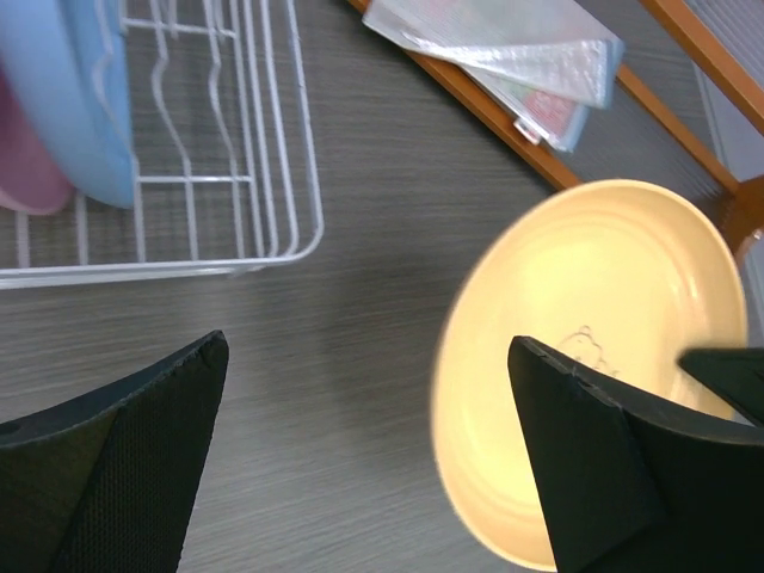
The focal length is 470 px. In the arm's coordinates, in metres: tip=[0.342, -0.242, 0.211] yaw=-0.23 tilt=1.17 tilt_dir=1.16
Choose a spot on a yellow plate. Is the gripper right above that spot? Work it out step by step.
Yellow plate: at (616, 273)
Where the gripper would land: (269, 381)
Offset right in the picture ≈ 0.157 m
Offset up in the picture ≈ 0.050 m
Picture right, in the arm's axes = (cos(yaw), sin(yaw)) = (cos(-0.23), sin(-0.23)) = (0.974, -0.228)
Picture up, in the arm's axes = (-sin(yaw), cos(yaw)) = (0.228, 0.974)
Move = offset right × picture right + offset up × picture up = 0.157 × (0.974, -0.228) + 0.050 × (0.228, 0.974) = (0.164, 0.013) m
Target = tip + move = (0.342, -0.242) + (0.164, 0.013) = (0.506, -0.229) m
Distance to move = √(0.164² + 0.013²) = 0.165 m
Lined up (within 0.02 m)? 0.165 ≥ 0.02, so no
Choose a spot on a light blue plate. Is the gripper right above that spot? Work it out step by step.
Light blue plate: at (51, 41)
Where the gripper would land: (269, 381)
Offset right in the picture ≈ -0.103 m
Offset up in the picture ≈ 0.094 m
Picture right, in the arm's axes = (cos(yaw), sin(yaw)) = (cos(-0.23), sin(-0.23)) = (0.974, -0.228)
Picture up, in the arm's axes = (-sin(yaw), cos(yaw)) = (0.228, 0.974)
Move = offset right × picture right + offset up × picture up = -0.103 × (0.974, -0.228) + 0.094 × (0.228, 0.974) = (-0.079, 0.115) m
Target = tip + move = (0.342, -0.242) + (-0.079, 0.115) = (0.263, -0.127) m
Distance to move = √((-0.079)² + 0.115²) = 0.140 m
Lined up (within 0.02 m)? 0.140 ≥ 0.02, so no
